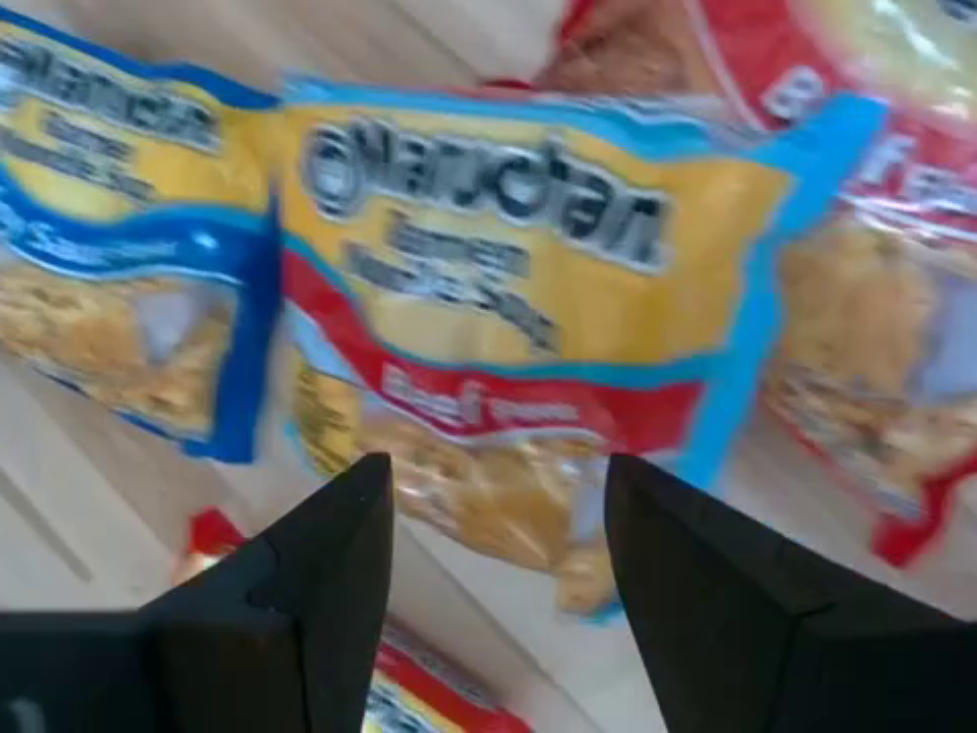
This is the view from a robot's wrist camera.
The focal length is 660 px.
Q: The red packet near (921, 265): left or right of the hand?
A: right
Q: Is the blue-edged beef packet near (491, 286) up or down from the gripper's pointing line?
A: up
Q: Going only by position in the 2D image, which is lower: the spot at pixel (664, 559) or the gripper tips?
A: the spot at pixel (664, 559)
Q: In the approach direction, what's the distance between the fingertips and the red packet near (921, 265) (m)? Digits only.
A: 0.016
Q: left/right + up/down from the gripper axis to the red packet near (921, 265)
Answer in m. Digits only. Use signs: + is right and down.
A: (0.073, -0.033)
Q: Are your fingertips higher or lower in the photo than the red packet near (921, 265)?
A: lower
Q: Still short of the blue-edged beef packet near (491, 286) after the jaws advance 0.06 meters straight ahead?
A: no
